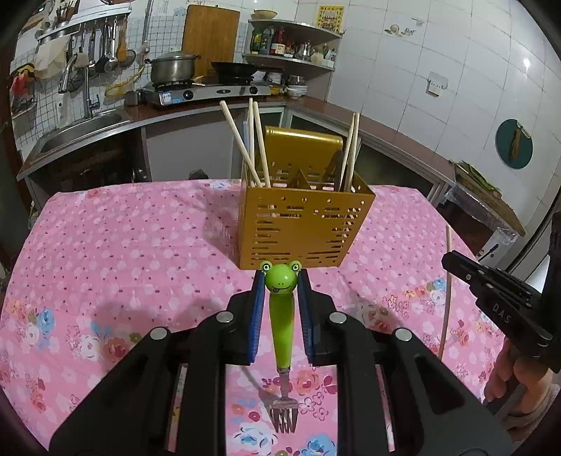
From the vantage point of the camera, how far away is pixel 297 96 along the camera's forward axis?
150.6 cm

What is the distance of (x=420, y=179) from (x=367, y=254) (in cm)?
86.8

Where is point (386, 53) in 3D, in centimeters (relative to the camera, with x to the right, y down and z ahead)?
(78.3, -126.1, 108.2)

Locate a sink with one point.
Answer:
(81, 130)

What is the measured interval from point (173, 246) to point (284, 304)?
23.3cm

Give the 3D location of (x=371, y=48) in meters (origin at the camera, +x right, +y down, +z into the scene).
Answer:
(0.694, -1.331, 1.128)

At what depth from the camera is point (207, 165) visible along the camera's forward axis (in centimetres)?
117.9

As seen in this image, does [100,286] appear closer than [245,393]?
No

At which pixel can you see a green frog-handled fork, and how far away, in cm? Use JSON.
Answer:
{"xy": [282, 316], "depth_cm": 11.1}

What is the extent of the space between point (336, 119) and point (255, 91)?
0.500 metres

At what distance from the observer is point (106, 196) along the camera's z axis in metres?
0.324

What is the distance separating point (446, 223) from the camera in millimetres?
494

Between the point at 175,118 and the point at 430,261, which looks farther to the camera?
the point at 175,118

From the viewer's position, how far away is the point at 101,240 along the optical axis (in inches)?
10.00

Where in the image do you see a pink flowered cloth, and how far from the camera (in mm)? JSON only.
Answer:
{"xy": [123, 253], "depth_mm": 250}

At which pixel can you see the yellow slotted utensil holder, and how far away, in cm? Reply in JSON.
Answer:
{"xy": [302, 225], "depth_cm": 24.7}

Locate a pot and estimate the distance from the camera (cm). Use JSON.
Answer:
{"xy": [174, 68], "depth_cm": 76.8}

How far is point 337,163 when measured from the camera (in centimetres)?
28.3

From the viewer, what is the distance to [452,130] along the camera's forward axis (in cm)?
104.1

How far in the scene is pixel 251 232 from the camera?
24.1cm

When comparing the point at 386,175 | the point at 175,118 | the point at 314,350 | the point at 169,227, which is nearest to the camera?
the point at 314,350

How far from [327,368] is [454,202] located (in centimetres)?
115.1
